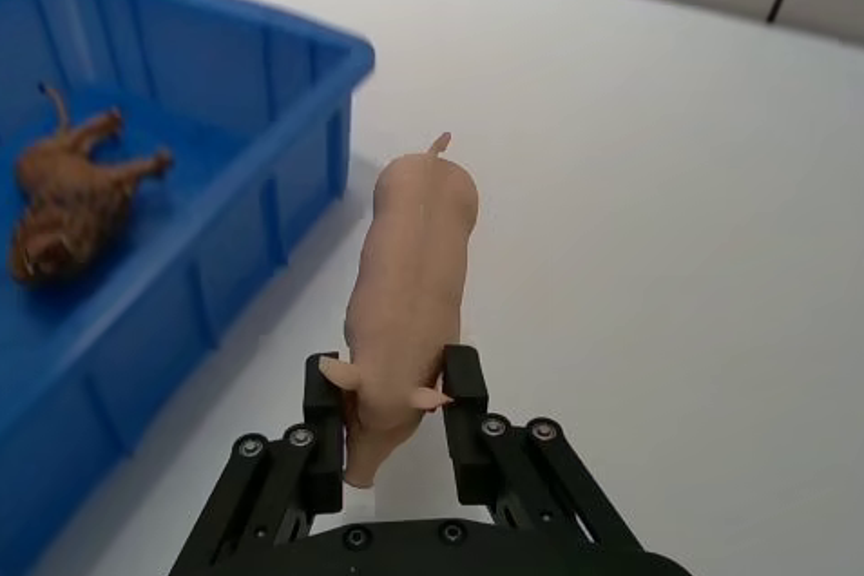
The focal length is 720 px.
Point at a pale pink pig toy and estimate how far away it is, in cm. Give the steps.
Pixel: (401, 325)
Edge pixels: (350, 300), (458, 322)
Size in the image = sqrt((458 - 350)**2 + (322 - 300)**2) = 110 px
Actual size ~ 2.7 cm
Distance = focal length * actual size / size in the image = 720 * 2.7 / 110 = 17.7 cm
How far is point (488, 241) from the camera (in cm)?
31.0
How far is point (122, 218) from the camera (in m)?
0.298
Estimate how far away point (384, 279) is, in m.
0.173
